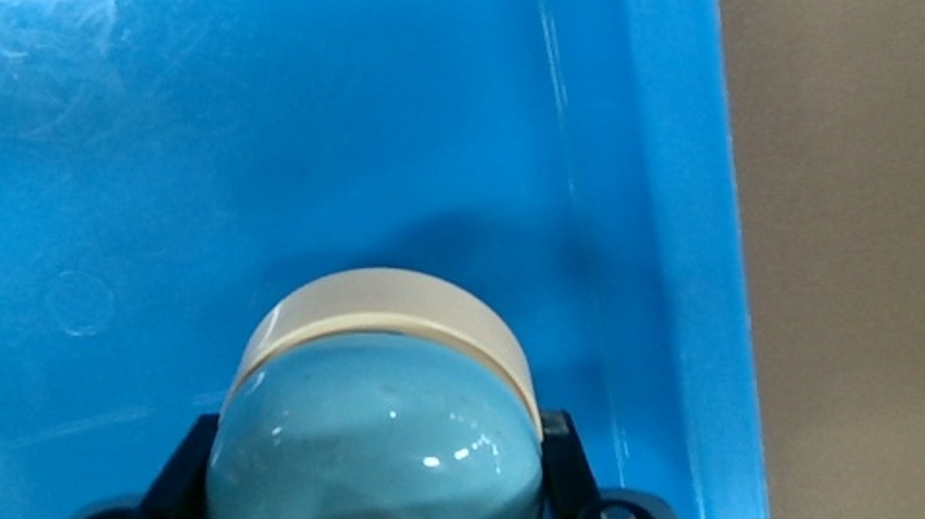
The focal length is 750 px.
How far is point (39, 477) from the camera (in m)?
0.18
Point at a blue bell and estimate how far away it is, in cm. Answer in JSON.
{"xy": [379, 448], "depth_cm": 11.2}
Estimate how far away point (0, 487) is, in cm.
18.3
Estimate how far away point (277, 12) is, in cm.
14.7
